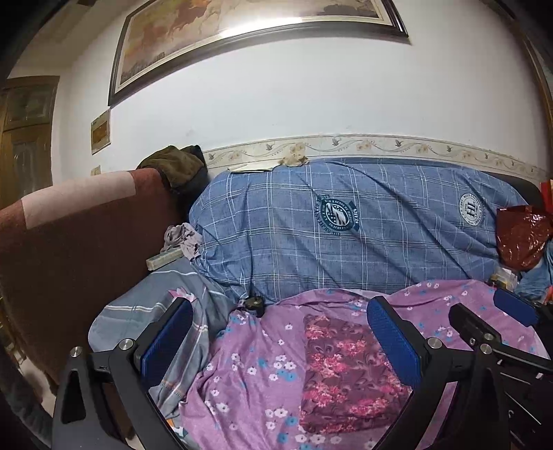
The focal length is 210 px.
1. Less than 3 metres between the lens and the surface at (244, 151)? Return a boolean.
True
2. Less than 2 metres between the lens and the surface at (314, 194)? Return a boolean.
True
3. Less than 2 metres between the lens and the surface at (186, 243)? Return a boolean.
True
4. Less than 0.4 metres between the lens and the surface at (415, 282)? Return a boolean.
False
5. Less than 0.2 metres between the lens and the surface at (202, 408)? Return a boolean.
False
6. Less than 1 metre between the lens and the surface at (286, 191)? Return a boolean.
True
